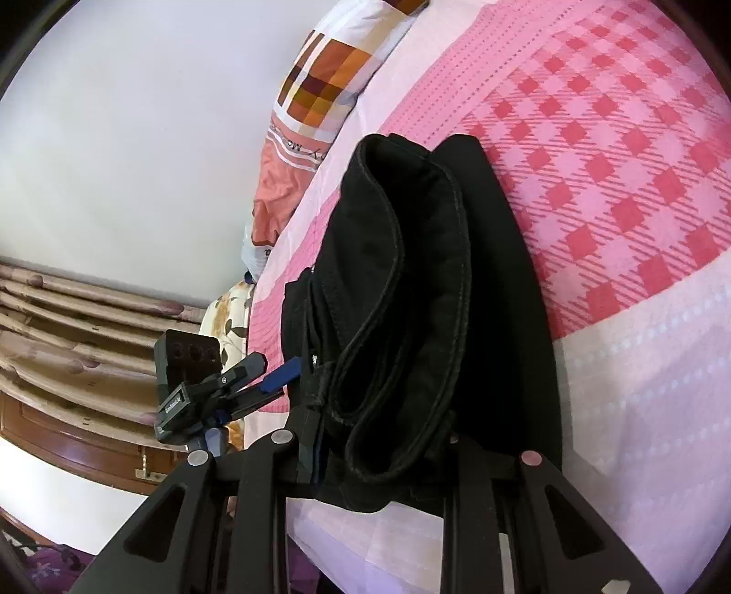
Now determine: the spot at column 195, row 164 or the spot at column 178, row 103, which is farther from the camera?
The spot at column 195, row 164.
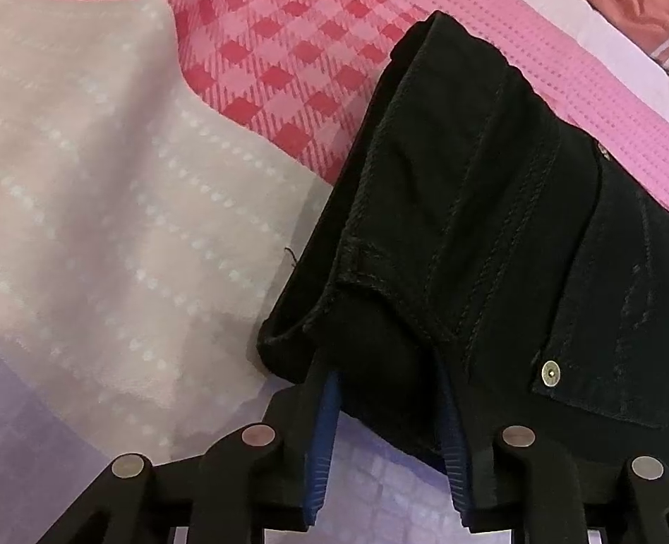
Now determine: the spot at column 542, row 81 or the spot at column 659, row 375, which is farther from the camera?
The spot at column 542, row 81.
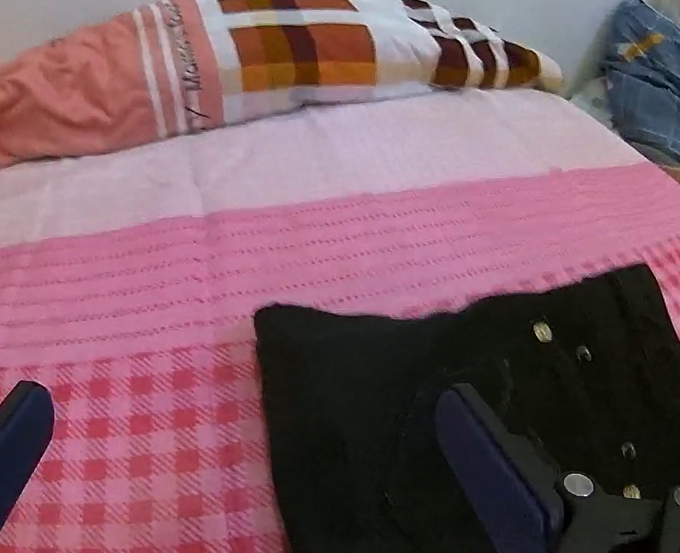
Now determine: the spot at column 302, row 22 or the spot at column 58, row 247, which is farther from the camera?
The spot at column 302, row 22.
